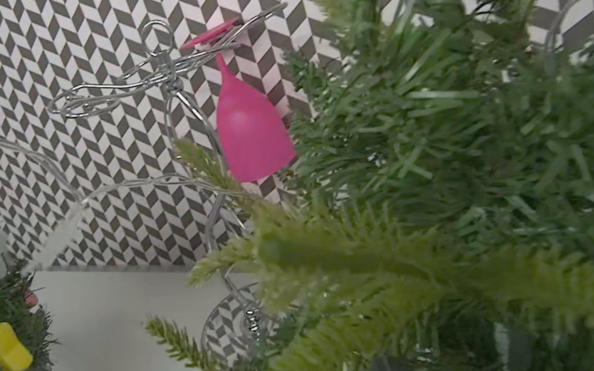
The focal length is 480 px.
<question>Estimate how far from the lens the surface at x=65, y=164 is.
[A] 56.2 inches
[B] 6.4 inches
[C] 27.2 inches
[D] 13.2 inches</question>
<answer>C</answer>
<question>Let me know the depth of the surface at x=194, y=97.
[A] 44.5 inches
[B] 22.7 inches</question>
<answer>B</answer>
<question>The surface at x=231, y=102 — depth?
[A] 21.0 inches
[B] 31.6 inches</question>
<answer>A</answer>
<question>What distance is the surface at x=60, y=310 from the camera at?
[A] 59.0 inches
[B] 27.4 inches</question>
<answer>B</answer>
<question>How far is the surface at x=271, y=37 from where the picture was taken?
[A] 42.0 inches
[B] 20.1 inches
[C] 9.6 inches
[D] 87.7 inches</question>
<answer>B</answer>
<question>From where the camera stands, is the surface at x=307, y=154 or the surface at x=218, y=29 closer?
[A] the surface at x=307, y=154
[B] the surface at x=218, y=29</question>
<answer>A</answer>
